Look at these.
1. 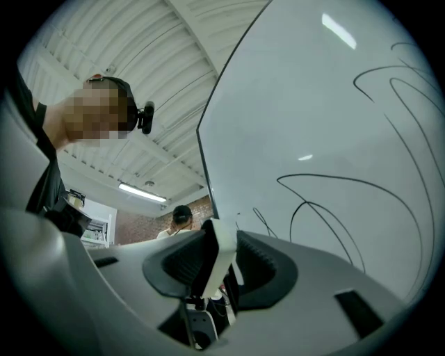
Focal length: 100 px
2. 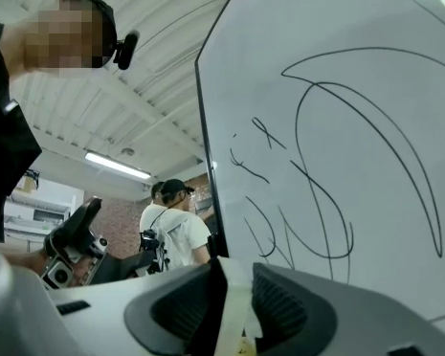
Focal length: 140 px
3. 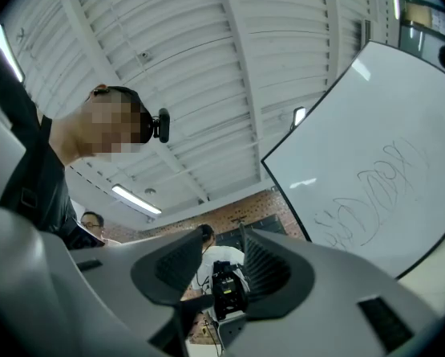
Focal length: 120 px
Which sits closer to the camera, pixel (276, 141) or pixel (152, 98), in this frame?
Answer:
pixel (152, 98)
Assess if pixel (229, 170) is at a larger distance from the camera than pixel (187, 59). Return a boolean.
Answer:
true
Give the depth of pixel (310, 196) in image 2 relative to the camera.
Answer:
about 97 mm
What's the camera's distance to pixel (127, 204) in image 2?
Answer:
about 3776 mm
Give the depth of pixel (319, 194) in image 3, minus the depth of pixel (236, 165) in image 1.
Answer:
254 mm
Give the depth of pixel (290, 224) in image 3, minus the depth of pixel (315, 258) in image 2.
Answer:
2092 mm
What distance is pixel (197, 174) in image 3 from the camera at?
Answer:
about 2526 mm
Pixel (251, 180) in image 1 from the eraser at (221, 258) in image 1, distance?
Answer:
about 121 mm
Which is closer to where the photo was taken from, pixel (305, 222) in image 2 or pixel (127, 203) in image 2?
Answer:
pixel (305, 222) in image 2
